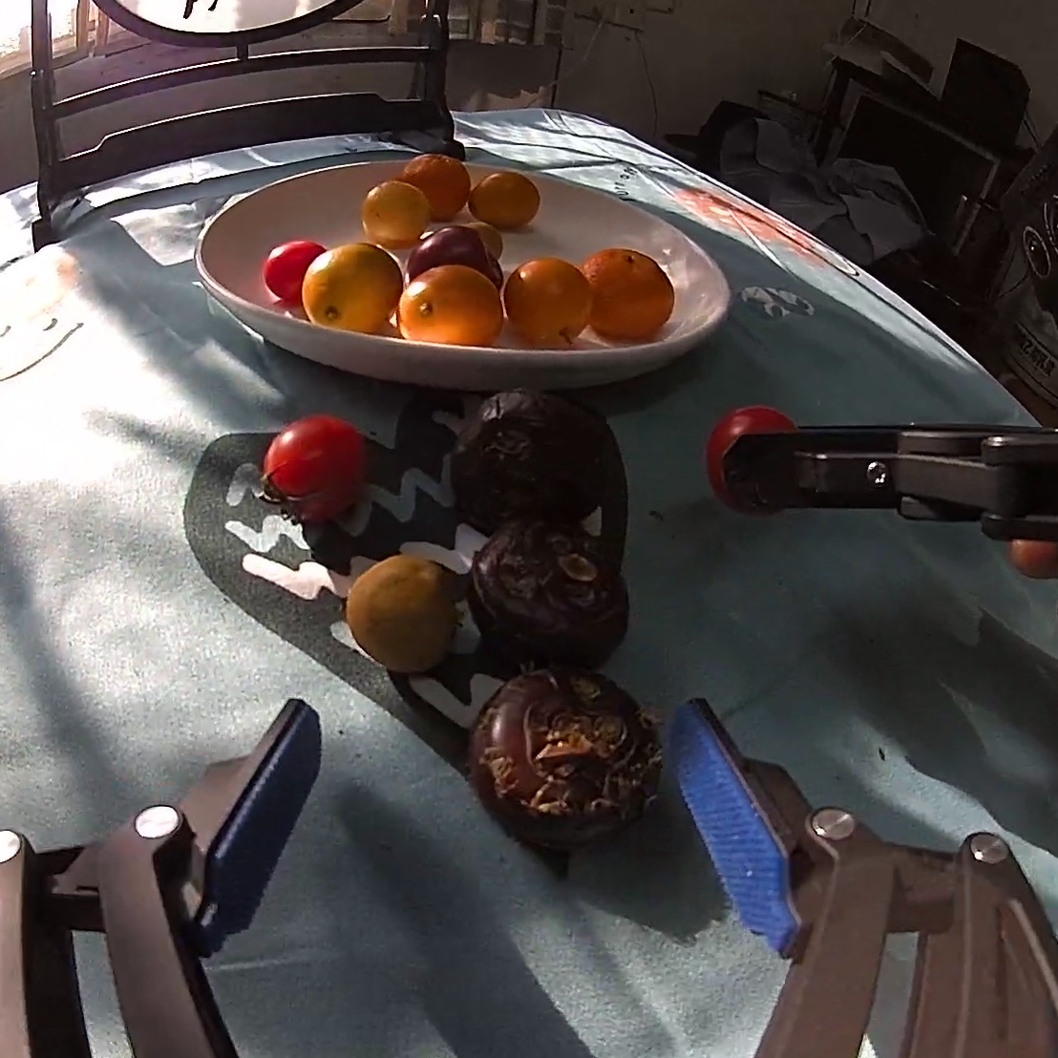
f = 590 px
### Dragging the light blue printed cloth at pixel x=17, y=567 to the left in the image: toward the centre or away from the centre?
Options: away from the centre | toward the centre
away from the centre

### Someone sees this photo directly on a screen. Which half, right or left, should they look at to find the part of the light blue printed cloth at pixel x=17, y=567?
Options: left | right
left

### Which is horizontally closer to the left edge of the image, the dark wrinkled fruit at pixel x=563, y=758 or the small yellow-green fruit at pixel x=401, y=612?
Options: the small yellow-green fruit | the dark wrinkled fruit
the small yellow-green fruit

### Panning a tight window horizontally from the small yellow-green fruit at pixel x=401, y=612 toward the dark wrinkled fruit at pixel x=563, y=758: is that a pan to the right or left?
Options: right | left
right

